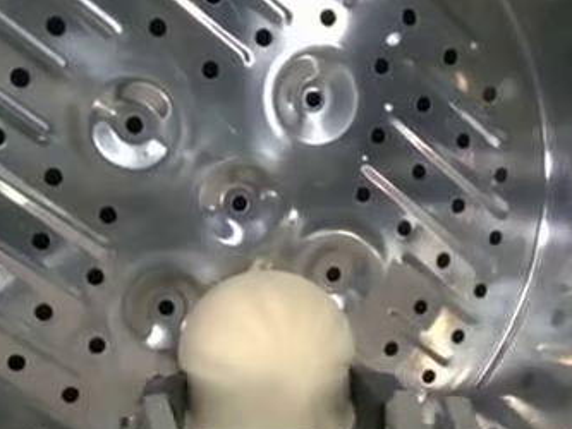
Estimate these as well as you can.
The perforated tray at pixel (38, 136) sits 21 cm from the camera.
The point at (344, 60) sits 24 cm from the camera.
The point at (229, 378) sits 22 cm from the camera.
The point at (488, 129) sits 26 cm from the camera.
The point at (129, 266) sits 22 cm from the camera.
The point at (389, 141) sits 25 cm from the camera.
